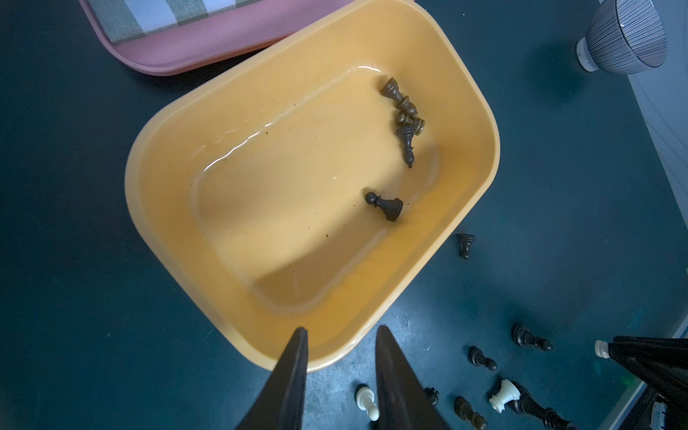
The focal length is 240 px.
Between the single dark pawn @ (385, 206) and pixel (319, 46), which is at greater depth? the single dark pawn @ (385, 206)
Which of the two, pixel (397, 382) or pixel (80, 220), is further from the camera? pixel (80, 220)
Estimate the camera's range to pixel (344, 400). about 200mm
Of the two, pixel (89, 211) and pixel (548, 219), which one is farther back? pixel (548, 219)
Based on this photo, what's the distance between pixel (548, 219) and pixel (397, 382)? about 337mm
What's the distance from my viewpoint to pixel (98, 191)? about 164mm
